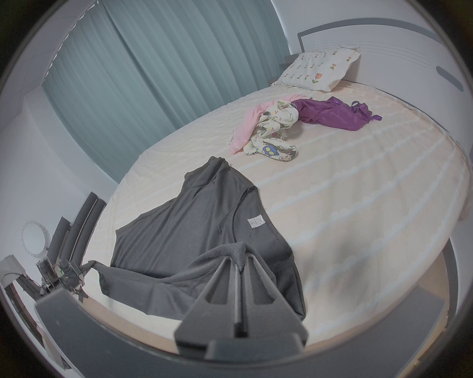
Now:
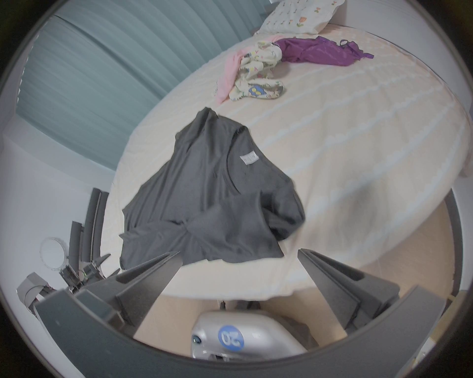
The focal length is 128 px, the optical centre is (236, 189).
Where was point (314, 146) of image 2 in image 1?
[319, 219]
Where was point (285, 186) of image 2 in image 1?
[287, 258]
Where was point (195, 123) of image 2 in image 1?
[207, 171]
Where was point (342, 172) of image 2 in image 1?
[341, 248]
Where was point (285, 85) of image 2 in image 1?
[298, 148]
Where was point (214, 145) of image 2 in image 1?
[223, 198]
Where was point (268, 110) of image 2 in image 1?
[279, 173]
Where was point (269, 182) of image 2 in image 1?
[272, 250]
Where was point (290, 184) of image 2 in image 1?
[291, 257]
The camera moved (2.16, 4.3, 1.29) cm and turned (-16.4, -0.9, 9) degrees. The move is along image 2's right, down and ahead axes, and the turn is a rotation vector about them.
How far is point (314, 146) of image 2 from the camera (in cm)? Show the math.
Match in image 1: (319, 219)
Lens distortion: too large to triangulate
Estimated depth ≈ 18.6 cm
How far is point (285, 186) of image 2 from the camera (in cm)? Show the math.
Match in image 1: (287, 258)
Lens distortion: too large to triangulate
Estimated depth ≈ 17.7 cm
